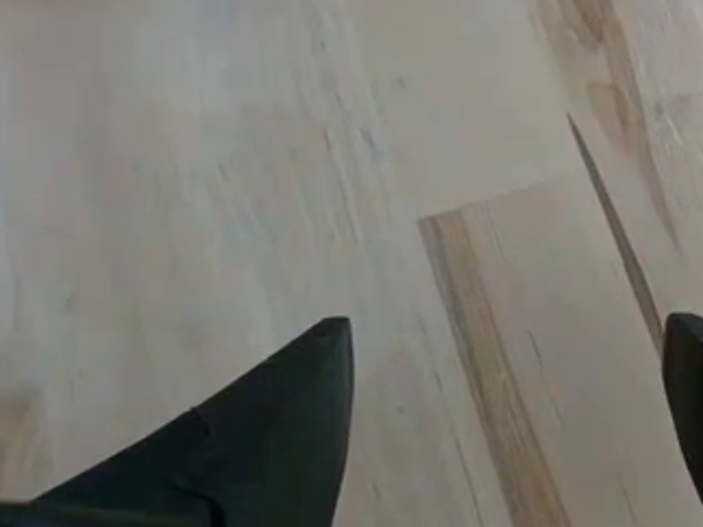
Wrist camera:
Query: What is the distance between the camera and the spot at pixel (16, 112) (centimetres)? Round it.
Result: 18 centimetres.
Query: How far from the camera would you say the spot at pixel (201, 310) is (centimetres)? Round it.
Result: 16 centimetres.
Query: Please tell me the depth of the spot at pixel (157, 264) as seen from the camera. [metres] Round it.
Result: 0.16 metres.
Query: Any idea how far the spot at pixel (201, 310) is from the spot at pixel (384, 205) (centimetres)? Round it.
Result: 5 centimetres.
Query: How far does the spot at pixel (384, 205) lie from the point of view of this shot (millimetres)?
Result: 165 millimetres.
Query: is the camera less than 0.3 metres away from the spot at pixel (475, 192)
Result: Yes.
